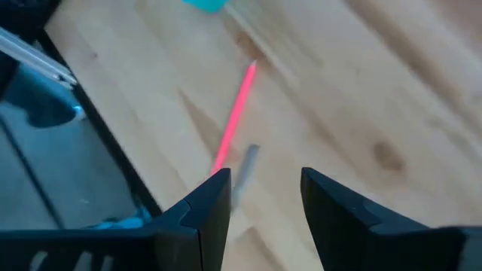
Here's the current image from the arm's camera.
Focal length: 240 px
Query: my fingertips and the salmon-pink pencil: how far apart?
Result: It's 17.4 centimetres.
